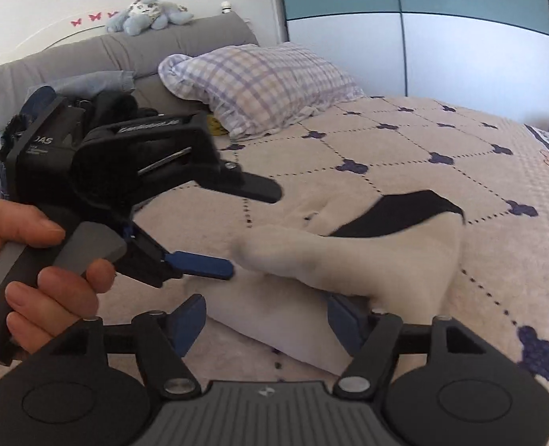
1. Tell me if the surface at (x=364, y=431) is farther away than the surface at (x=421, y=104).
Nope.
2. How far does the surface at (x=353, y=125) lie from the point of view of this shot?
75.1 centimetres.
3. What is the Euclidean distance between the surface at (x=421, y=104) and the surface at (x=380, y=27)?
66.2 centimetres.
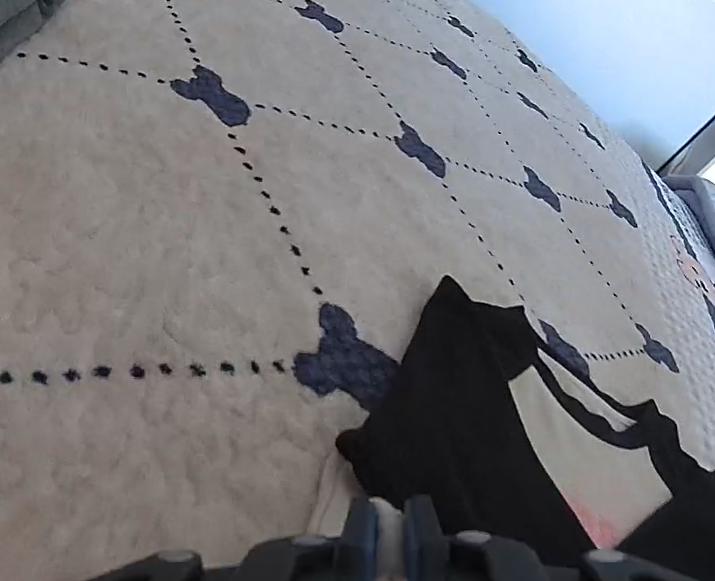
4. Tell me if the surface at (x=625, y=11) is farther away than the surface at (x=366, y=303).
Yep.
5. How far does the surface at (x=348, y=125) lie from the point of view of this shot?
47.9 centimetres.
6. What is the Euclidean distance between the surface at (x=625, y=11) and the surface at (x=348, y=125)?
133.8 centimetres.
